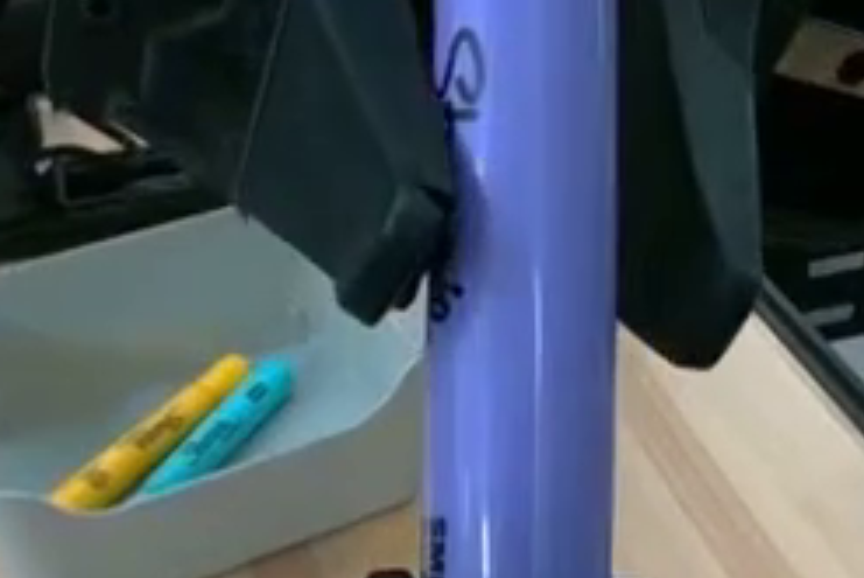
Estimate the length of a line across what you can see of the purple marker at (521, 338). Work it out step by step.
Real size ≈ 1.6 cm
Edge pixels: (428, 338), (613, 338)
Size in pixels = 613 − 428 = 185 px
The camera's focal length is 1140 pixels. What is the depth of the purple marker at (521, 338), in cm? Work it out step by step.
Depth = focal length × real size ÷ size in pixels = 1140 × 1.6 ÷ 185 = 9.9 cm
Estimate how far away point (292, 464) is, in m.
0.425
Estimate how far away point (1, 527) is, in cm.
38.8
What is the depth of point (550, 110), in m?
0.099
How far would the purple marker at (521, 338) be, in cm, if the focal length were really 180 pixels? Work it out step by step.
Depth = focal length × real size ÷ size in pixels = 180 × 1.6 ÷ 185 = 1.6 cm
